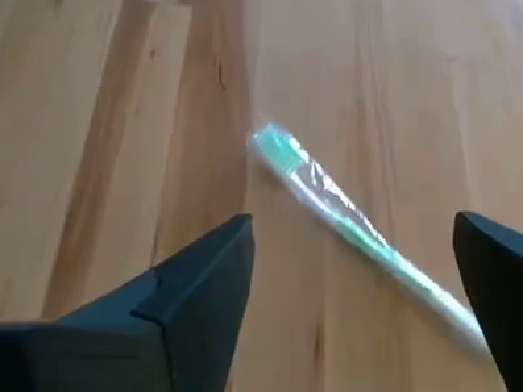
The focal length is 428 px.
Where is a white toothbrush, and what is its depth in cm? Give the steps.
Location: (339, 215)
Edges: (257, 130), (487, 358)
Size in the image = sqrt((487 - 257)^2 + (358 - 130)^2) = 324 px
Actual size: about 17.6 cm
Distance from the camera = focal length * actual size / size in the image = 428 * 17.6 / 324 = 23.2 cm
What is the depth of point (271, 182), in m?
0.241
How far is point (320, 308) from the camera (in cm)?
21.5
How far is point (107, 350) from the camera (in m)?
0.045
